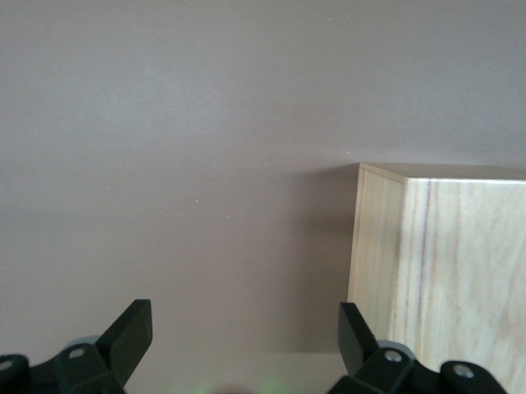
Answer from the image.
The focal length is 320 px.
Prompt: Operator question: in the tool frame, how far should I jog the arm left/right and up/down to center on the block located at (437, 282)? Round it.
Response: Move 9 in right and 3 in down.

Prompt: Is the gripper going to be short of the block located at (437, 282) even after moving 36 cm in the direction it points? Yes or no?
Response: No.

